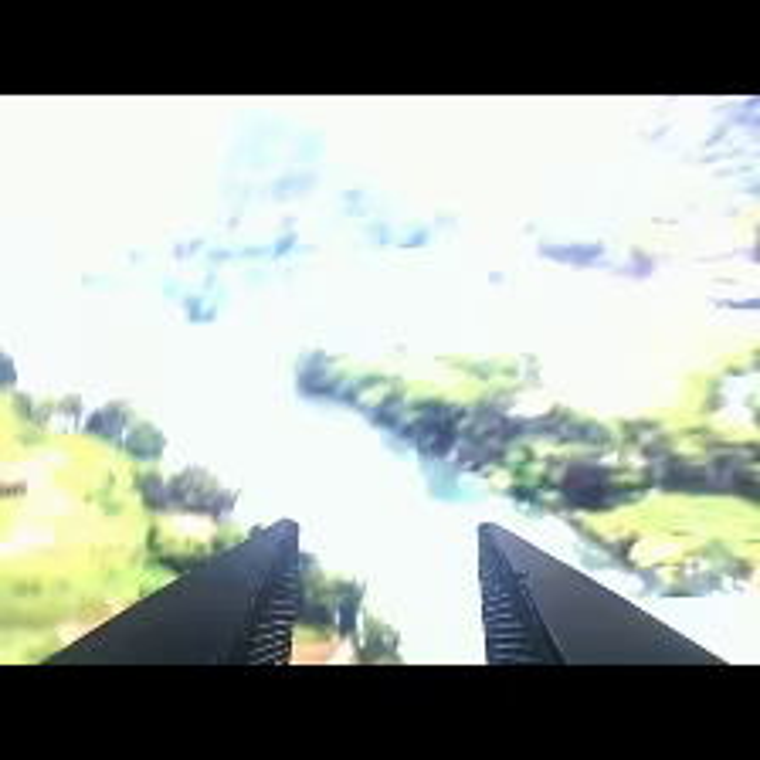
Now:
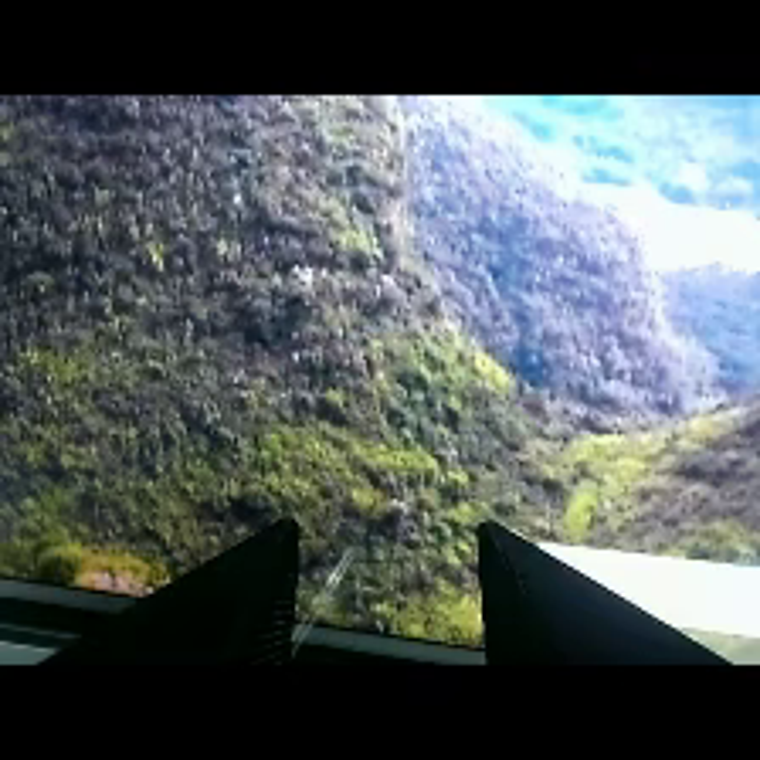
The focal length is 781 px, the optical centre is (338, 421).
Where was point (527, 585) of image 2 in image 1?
on the gripper
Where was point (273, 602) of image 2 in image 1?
on the gripper
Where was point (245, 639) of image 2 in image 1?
on the gripper
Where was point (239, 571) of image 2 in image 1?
on the gripper
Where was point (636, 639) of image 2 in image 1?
on the gripper
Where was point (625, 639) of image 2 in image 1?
on the gripper
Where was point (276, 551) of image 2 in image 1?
on the gripper
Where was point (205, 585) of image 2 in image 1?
on the gripper
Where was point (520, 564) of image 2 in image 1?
on the gripper
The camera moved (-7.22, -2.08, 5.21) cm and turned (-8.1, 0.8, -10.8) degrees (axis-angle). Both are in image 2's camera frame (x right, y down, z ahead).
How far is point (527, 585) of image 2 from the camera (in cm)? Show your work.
In image 1: it moves with the camera, so can't triangulate
Estimated depth ≈ 13.6 cm
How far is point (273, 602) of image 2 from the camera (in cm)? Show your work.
In image 1: it moves with the camera, so can't triangulate
Estimated depth ≈ 14.6 cm
